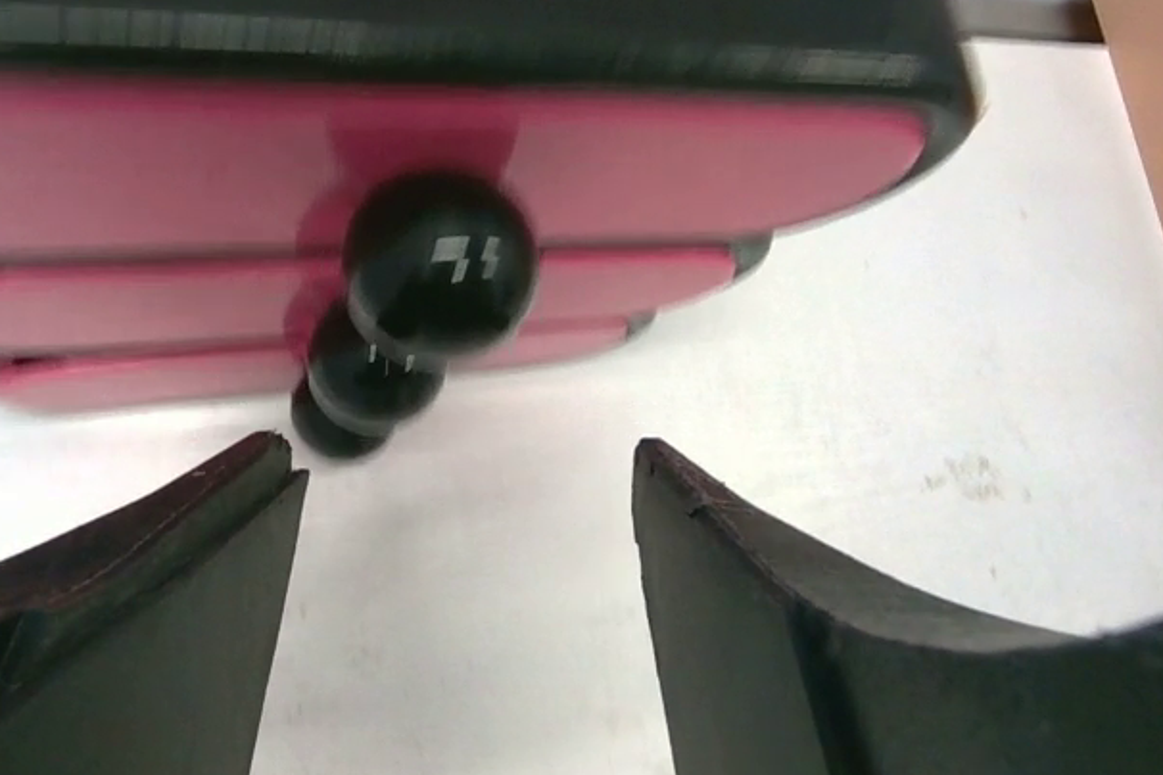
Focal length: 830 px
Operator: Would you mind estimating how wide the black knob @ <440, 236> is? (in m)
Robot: 0.028 m
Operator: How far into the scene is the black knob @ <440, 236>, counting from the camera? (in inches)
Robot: 4.6 in
